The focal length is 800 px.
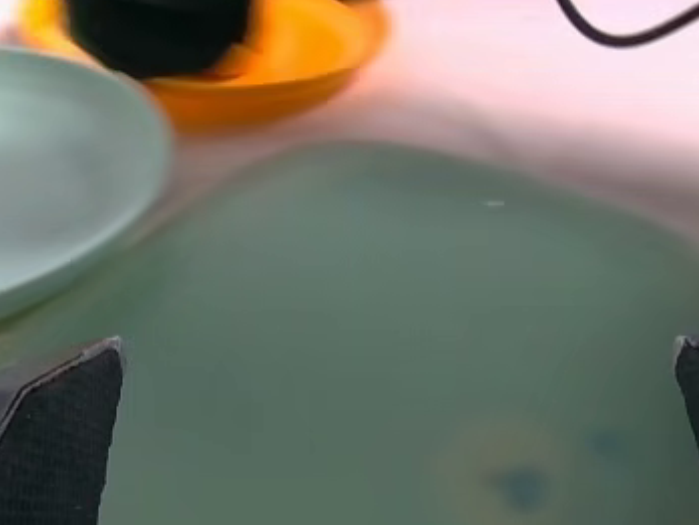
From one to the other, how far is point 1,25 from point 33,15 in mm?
43

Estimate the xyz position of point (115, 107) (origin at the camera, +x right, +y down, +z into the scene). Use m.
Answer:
(-0.099, -0.065, 0.336)

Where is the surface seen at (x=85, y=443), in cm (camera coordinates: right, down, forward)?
(-2.9, 2.0, 8.7)

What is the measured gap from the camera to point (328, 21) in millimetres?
459

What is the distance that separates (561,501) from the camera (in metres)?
0.203

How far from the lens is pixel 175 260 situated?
0.274 m

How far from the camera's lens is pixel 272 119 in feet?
1.235

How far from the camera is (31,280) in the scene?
234 millimetres

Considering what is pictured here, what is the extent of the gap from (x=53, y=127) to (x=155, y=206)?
71 millimetres

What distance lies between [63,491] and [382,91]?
0.351 metres

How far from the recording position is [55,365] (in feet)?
0.271

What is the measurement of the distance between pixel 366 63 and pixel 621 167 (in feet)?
0.449

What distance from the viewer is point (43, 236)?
277 mm

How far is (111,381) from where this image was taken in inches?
3.76

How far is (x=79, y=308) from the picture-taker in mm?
249

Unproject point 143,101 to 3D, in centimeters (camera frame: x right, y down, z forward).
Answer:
(-8.4, -6.6, 32.7)
